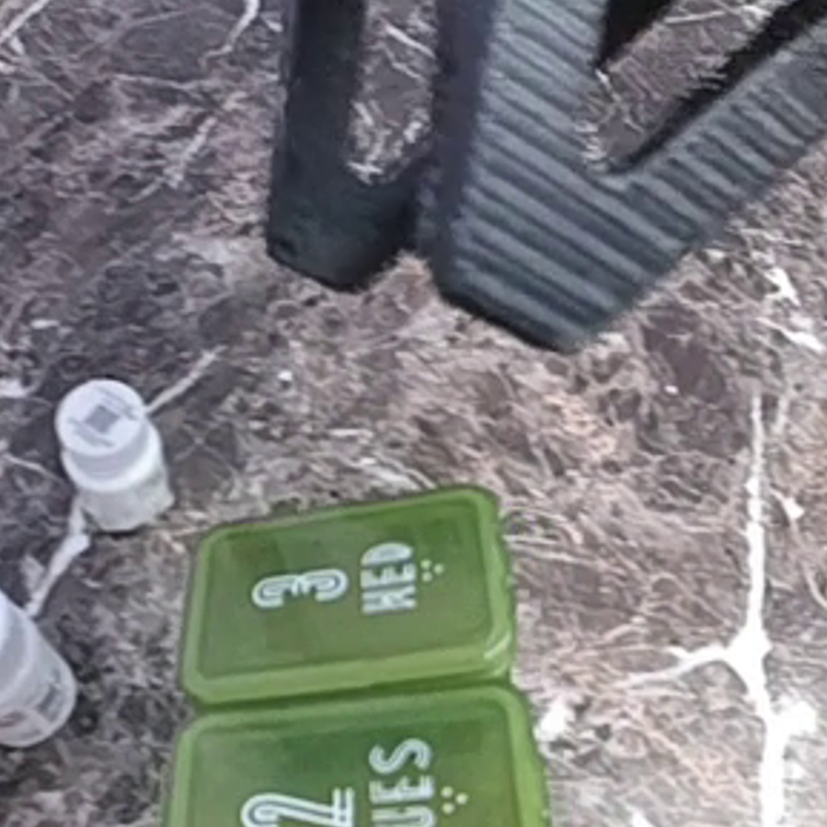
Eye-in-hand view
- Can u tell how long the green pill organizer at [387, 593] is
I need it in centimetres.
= 3.9
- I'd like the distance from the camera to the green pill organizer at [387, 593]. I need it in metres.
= 0.115
